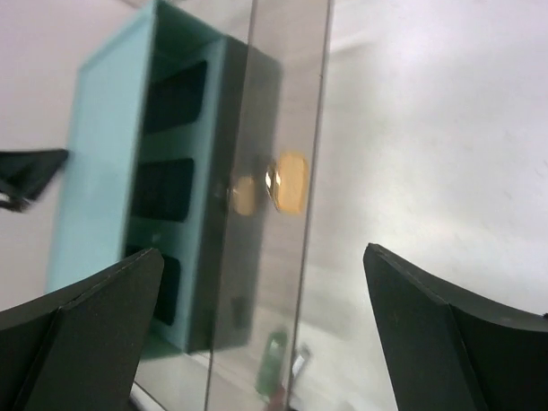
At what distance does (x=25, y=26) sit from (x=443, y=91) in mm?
746

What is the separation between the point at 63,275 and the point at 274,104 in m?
0.313

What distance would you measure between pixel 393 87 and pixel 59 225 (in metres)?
0.407

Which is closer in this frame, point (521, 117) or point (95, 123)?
point (521, 117)

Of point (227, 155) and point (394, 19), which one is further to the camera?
point (227, 155)

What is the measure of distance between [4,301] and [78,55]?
513 millimetres

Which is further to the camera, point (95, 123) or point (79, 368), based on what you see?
point (95, 123)

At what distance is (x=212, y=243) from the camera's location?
0.364 metres

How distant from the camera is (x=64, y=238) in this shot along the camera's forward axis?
1.352ft

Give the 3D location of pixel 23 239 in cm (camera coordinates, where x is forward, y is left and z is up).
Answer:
(69.3, 49.5, -6.6)

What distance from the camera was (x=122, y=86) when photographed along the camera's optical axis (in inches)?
13.30

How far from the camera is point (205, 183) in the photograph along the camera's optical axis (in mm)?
354

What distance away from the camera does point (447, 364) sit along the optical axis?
3.09 inches

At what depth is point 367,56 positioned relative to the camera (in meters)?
0.334

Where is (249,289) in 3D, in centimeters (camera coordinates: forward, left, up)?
(40.4, 2.8, -9.6)

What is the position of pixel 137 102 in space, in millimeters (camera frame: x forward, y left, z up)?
(307, 118, 89)

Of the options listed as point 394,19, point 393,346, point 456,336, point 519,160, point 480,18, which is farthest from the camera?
point 394,19

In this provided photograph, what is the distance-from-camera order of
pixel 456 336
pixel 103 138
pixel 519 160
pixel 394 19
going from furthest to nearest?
1. pixel 103 138
2. pixel 394 19
3. pixel 519 160
4. pixel 456 336

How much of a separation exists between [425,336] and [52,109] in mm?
809

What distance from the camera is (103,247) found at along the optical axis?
32.2cm

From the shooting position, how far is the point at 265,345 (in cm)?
37.7

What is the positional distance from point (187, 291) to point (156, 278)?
0.700ft

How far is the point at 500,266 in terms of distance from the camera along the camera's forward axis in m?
0.235
